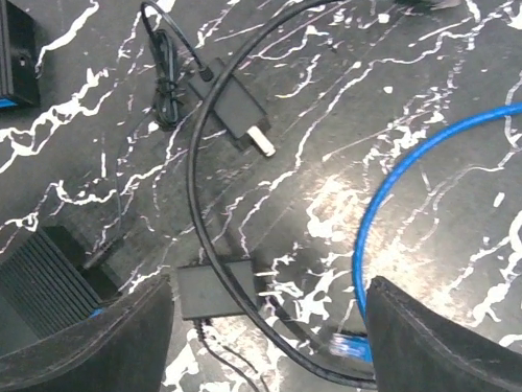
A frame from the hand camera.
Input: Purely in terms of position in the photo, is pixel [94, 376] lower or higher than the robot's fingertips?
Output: lower
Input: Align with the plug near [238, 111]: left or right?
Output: left
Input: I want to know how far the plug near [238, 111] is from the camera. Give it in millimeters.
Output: 277 mm
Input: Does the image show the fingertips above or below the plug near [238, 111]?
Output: below
